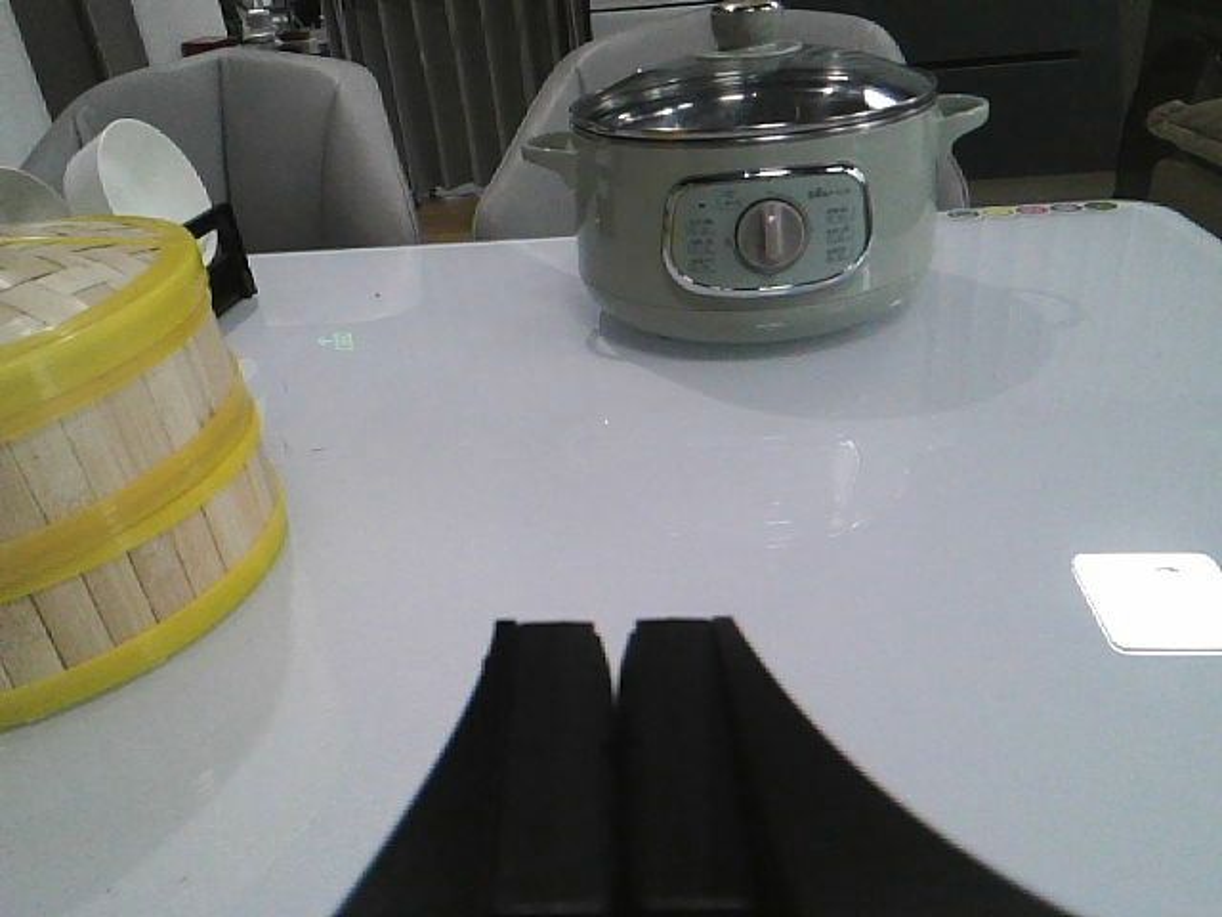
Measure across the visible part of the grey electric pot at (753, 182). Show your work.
Physical span: about 18.5 cm
Edges: (739, 49), (797, 338)
Span in the image = sqrt((797 - 739)^2 + (338 - 49)^2) = 295 px
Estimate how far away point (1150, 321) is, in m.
0.60
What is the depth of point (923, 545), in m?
0.41
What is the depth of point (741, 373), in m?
0.58
